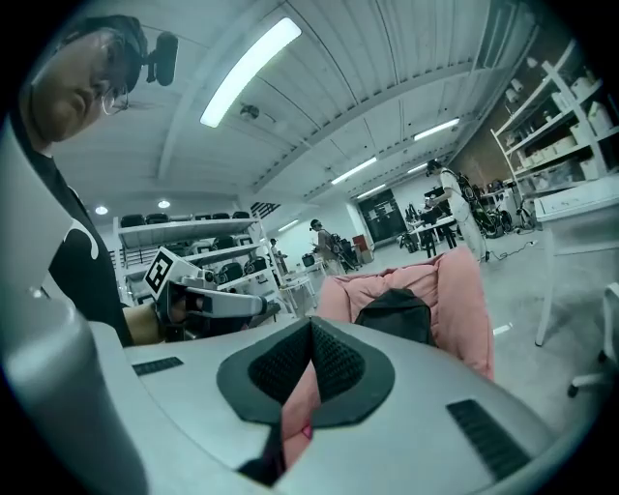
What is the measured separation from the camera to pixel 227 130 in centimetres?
155.6

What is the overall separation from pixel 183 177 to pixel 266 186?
1.712 m

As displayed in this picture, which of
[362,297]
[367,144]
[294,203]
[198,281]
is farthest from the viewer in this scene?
[294,203]

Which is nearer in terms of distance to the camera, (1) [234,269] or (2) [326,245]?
(1) [234,269]

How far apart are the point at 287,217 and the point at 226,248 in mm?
3127

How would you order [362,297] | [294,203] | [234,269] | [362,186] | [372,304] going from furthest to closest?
[362,186] → [294,203] → [234,269] → [362,297] → [372,304]

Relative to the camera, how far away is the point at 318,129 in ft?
7.038

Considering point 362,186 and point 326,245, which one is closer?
point 326,245

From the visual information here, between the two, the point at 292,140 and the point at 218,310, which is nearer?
the point at 218,310

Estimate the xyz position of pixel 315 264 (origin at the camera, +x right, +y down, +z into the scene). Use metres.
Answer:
(0.103, 0.394, 3.103)

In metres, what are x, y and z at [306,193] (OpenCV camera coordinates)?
(-0.160, -1.713, 4.627)

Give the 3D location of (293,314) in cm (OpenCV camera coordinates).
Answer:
(-30.6, 120.5, 241.4)

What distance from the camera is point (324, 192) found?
464.0 centimetres

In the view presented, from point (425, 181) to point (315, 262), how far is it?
16.967 ft

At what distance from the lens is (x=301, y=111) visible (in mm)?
1695

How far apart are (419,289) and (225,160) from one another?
9.699 feet

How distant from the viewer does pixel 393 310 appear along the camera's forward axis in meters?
0.363

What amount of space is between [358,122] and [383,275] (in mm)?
2961

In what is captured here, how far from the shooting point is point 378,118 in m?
2.135

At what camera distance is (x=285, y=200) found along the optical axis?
13.413ft

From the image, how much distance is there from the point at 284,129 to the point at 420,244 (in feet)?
13.060

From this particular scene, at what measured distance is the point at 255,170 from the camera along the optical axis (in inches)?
107.12

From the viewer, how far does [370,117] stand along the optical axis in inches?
82.14
